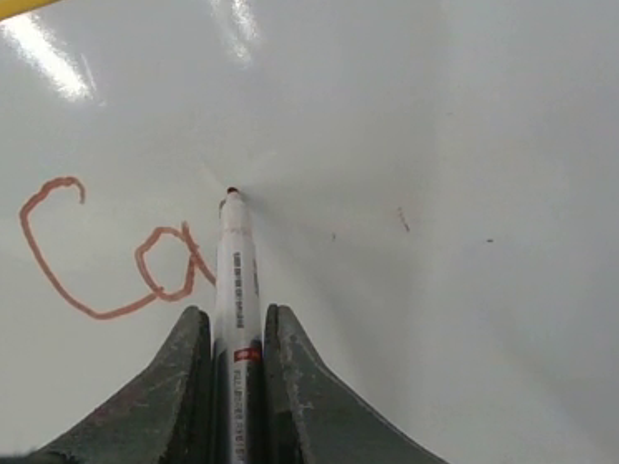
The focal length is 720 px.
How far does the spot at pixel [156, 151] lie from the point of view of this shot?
20.7 centimetres
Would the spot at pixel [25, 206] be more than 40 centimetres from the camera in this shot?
No
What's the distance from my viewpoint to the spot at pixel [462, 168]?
20.2 centimetres
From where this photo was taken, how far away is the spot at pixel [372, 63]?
19.1 centimetres
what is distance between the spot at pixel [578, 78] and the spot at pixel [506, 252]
5.3 centimetres
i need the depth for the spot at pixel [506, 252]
21.1 centimetres
